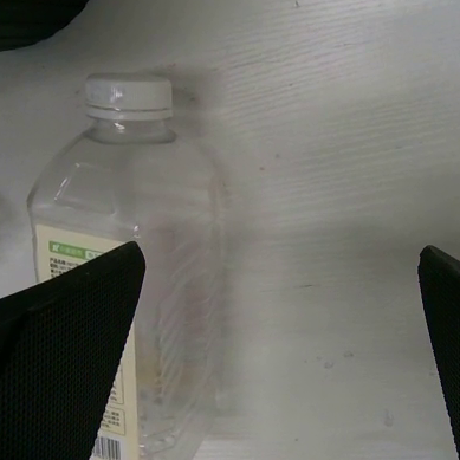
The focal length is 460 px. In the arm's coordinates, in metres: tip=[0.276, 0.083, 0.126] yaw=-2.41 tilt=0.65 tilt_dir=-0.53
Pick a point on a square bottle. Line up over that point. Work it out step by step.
Square bottle: pixel (172, 302)
Where the gripper would land: (335, 176)
Offset right in the picture: about -0.073 m
Offset up in the picture: about -0.057 m
Picture right, in the arm's axes = (cos(yaw), sin(yaw)) = (cos(-2.41), sin(-2.41)) = (-0.744, -0.668)
Picture up, in the arm's axes = (-sin(yaw), cos(yaw)) = (0.668, -0.744)
Move = offset right * picture right + offset up * picture up = -0.073 * (-0.744, -0.668) + (-0.057) * (0.668, -0.744) = (0.016, 0.091) m
New position = tip + move = (0.276, 0.083) + (0.016, 0.091) = (0.292, 0.174) m
Length of the move = sqrt(0.016^2 + 0.091^2) = 0.092 m
Lined up before moving (within 0.02 m)? 0.092 >= 0.02, so no
